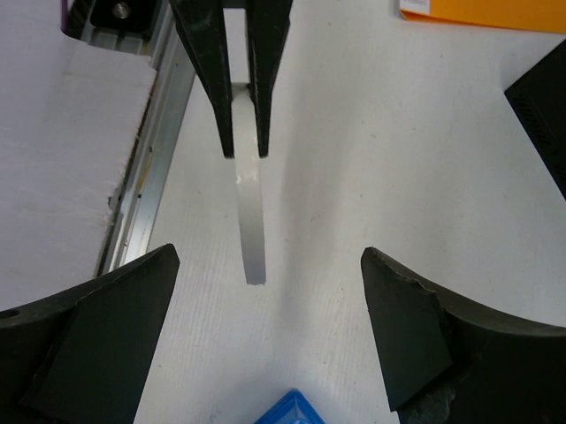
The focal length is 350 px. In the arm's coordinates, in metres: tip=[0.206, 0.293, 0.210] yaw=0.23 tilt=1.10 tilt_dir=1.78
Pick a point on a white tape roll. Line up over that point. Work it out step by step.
White tape roll: pixel (250, 212)
Spot straight below the gripper: (268, 258)
Error right in the picture: about -0.008 m
Error up in the picture: about 0.019 m
Picture right, in the arm's axes = (cos(yaw), sin(yaw)) = (cos(0.23), sin(0.23)) = (0.974, 0.228)
Picture up, in the arm's axes = (-sin(yaw), cos(yaw)) = (-0.228, 0.974)
Move = error right * picture right + error up * picture up = -0.008 * (0.974, 0.228) + 0.019 * (-0.228, 0.974) = (-0.012, 0.017) m
New position = tip + move = (0.206, 0.293) + (-0.012, 0.017) = (0.194, 0.310) m
Length of the move = sqrt((-0.012)^2 + 0.017^2) = 0.021 m
Lined up to begin with (within 0.02 m)? 0.021 >= 0.02, so no
